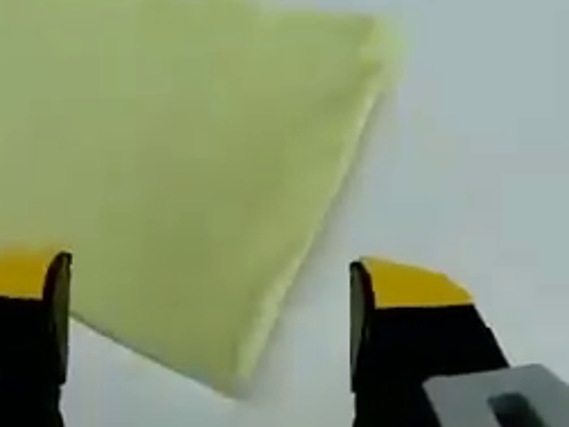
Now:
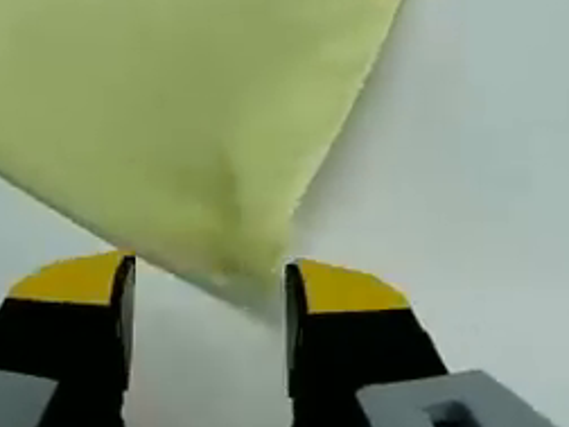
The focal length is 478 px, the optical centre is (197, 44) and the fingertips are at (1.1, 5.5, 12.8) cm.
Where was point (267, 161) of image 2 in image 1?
[239, 284]
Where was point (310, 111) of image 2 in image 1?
[276, 241]
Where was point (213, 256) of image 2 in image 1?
[194, 358]
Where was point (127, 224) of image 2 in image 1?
[112, 319]
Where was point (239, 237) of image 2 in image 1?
[216, 346]
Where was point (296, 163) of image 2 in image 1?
[266, 286]
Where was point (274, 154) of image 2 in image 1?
[245, 278]
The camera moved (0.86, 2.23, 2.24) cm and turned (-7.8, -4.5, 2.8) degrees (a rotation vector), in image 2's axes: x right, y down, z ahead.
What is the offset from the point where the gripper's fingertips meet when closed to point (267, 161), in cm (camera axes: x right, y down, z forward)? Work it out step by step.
Same point in image 1: (239, 284)
Lens distortion: too large to triangulate
Depth by eye ≈ 14.7 cm
Right of the camera = (x − centre x) × depth ÷ focal length = (267 − 197) × 14.7 ÷ 478 = 2.2 cm
Down from the camera = (y − centre y) × depth ÷ focal length = (161 − 44) × 14.7 ÷ 478 = 3.6 cm
Offset = (right, down, depth) − fingertips = (2.2, 3.6, 14.7) − (1.1, 5.5, 12.8) = (1.1, -1.9, 1.9) cm
Between the fingers? no
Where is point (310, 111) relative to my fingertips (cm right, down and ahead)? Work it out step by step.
Same point in image 1: (276, 241)
Lens distortion: too large to triangulate
Depth by eye ≈ 15.5 cm
Right of the camera = (x − centre x) × depth ÷ focal length = (310 − 197) × 15.5 ÷ 478 = 3.7 cm
Down from the camera = (y − centre y) × depth ÷ focal length = (111 − 44) × 15.5 ÷ 478 = 2.2 cm
Offset = (right, down, depth) − fingertips = (3.7, 2.2, 15.5) − (1.1, 5.5, 12.8) = (2.6, -3.3, 2.7) cm
Between the fingers? no
